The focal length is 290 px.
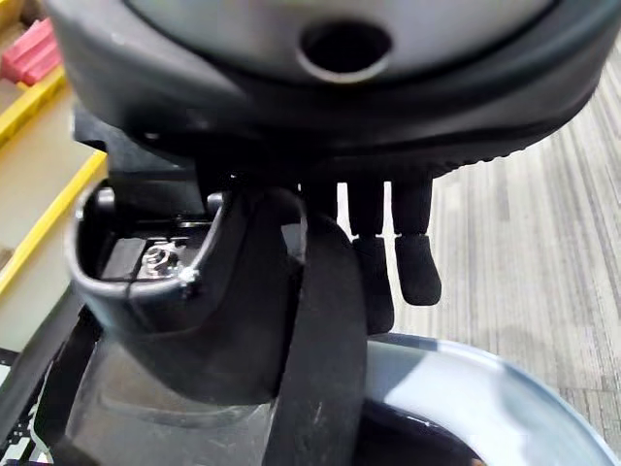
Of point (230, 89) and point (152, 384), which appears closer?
point (230, 89)

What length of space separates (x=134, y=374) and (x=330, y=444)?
65 millimetres

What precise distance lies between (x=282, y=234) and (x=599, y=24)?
0.069 metres

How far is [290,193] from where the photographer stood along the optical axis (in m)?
0.076

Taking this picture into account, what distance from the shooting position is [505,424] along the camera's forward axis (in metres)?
0.067

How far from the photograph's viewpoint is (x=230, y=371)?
5.9 centimetres

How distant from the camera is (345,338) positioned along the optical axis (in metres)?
0.069

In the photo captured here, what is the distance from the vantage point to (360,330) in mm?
72

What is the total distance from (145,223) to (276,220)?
0.090 ft

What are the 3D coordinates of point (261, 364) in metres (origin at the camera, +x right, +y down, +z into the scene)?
(-0.012, 0.027, 0.062)

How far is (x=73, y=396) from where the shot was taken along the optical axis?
118 millimetres

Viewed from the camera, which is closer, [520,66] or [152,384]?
[520,66]

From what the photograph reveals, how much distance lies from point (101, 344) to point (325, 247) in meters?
0.087

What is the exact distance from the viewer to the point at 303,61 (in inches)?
1.77

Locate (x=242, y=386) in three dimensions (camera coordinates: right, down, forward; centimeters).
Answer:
(-1.6, 3.1, 6.1)

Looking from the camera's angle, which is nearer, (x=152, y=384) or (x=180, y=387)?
(x=180, y=387)

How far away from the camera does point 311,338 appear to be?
6.7cm

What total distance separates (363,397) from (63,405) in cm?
12.5

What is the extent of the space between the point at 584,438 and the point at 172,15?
0.380ft

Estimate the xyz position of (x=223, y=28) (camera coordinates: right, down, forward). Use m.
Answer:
(-0.013, -0.030, 0.042)

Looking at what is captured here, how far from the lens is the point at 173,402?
0.080 meters
